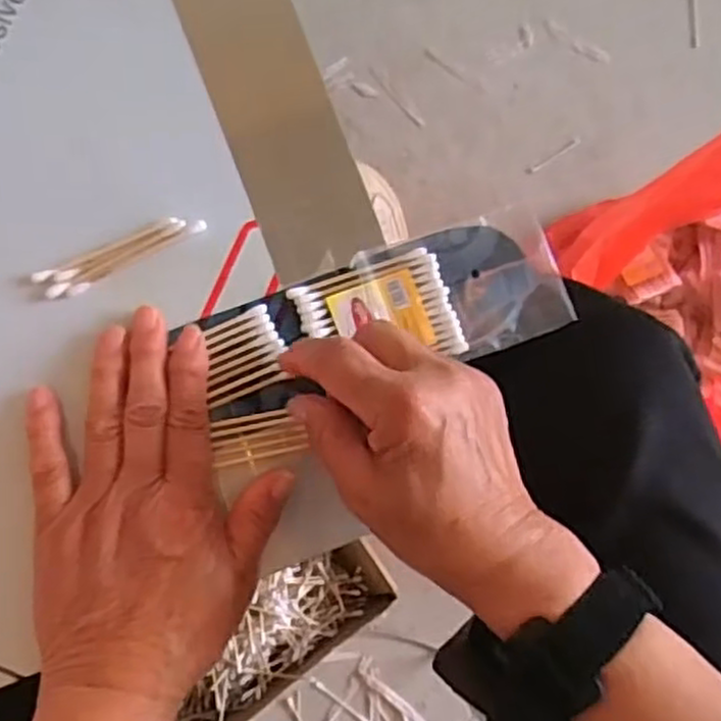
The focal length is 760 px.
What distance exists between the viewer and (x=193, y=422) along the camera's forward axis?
0.339 meters

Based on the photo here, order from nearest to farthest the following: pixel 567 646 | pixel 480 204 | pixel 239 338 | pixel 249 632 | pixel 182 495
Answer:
pixel 567 646, pixel 182 495, pixel 239 338, pixel 249 632, pixel 480 204

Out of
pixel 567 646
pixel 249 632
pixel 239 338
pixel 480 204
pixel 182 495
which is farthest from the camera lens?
pixel 480 204

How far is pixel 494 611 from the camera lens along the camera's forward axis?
29.4cm

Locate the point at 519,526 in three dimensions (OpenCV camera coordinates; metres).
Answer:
(0.063, 0.066, 0.302)

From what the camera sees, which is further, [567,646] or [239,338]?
[239,338]

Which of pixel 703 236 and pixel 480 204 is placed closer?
pixel 703 236

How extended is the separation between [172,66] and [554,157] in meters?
0.610

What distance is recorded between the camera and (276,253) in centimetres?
36.9

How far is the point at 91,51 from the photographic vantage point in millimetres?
362

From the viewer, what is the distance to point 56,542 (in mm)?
318

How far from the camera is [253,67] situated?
1.226 ft

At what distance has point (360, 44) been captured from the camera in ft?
2.821

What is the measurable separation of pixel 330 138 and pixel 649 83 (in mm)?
639

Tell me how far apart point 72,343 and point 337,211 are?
141 mm

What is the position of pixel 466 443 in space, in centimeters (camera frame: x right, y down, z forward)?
(4.1, 3.2, 29.7)

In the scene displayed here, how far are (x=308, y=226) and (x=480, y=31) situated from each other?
24.88 inches

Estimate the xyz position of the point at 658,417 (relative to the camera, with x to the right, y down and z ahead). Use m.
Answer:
(0.137, 0.026, 0.353)

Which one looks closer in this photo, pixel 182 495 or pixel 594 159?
pixel 182 495

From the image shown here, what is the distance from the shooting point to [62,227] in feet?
1.155

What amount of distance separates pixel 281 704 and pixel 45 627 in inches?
20.55

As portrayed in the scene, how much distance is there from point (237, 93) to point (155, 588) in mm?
234

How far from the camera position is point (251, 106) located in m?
0.371
